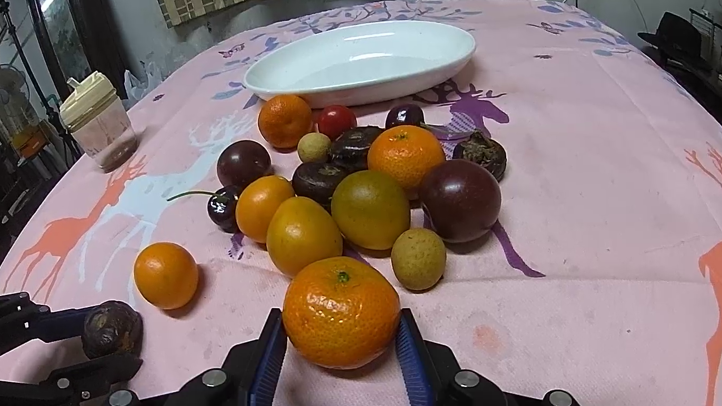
Input: If I put my fingers on the left side of the dark fruit @ (x=458, y=194), from the camera's view, are they between the dark fruit @ (x=458, y=194) and the orange @ (x=341, y=308)?
[1] yes
[2] no
Output: 1
Input: A crop window is centered on the dark fruit @ (x=458, y=194). To re-center it on the tangerine @ (x=286, y=118), which way should it slide, right or left?
[1] right
[2] left
Output: 2
Input: Is the claim 'the dark fruit @ (x=458, y=194) is nearer the camera than the tangerine @ (x=286, y=118)' true?
[1] no
[2] yes
Output: 2
